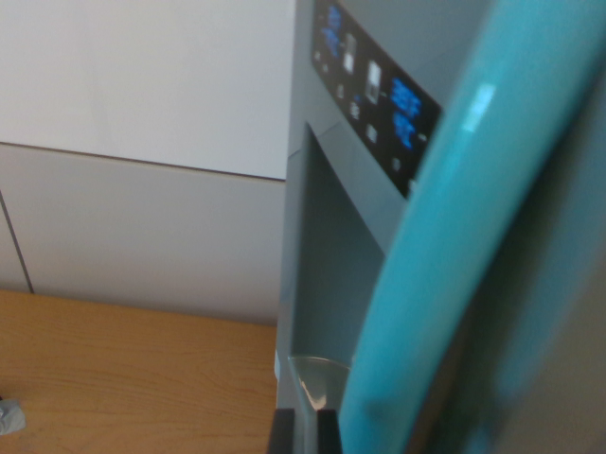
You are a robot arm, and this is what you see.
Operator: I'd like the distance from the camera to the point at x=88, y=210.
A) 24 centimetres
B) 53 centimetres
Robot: B) 53 centimetres
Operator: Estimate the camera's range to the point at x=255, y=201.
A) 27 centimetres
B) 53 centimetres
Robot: B) 53 centimetres
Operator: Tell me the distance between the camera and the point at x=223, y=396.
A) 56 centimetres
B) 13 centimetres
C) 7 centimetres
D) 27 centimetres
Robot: A) 56 centimetres
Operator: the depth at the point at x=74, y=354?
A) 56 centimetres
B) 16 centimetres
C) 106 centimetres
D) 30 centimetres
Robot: A) 56 centimetres
